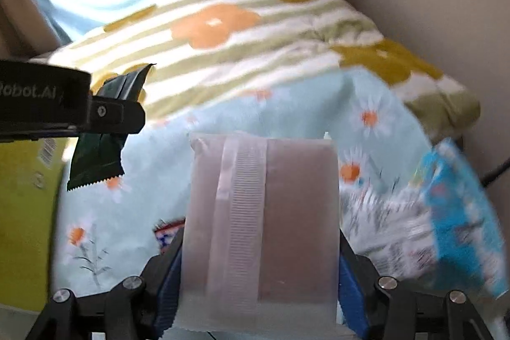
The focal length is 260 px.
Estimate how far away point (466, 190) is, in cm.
12.3
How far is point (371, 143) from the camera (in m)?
0.240
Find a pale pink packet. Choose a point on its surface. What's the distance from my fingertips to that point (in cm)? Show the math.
Where the fingertips would meet: at (260, 238), depth ~ 12.9 cm
Pale pink packet: at (263, 229), depth ~ 10.1 cm
Ahead = object depth - fingertip depth = 10.1 - 12.9 = -2.8 cm
Right of the fingertips ~ 0.1 cm
Down from the fingertips ~ -1.2 cm
Straight-line distance = sqrt(ahead**2 + right**2 + down**2) = sqrt((-2.8)**2 + 0.1**2 + (-1.2)**2) = 3.0 cm
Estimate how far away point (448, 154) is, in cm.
14.3
